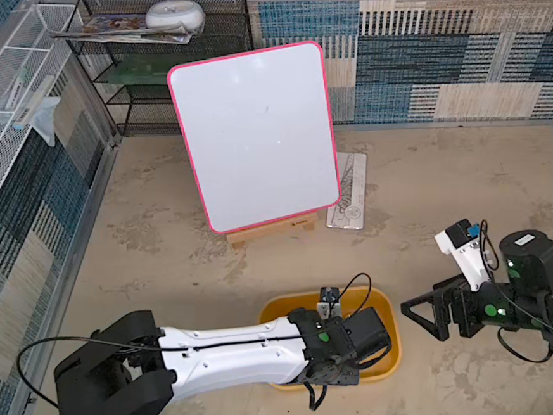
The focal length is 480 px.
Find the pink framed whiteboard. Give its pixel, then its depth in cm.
(264, 117), 89.4 cm
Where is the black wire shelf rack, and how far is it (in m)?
(128, 44), 0.815 m
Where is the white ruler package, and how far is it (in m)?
(348, 212), 1.056 m
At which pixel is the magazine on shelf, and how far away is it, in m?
(102, 29), 0.925 m
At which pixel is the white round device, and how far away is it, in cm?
(183, 15), 90.1 cm
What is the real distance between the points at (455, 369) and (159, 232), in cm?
65.5
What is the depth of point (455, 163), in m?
1.166
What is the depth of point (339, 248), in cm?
102.7
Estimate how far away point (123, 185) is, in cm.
112.3
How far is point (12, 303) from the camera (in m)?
0.872
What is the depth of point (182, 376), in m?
0.452
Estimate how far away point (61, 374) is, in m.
0.465
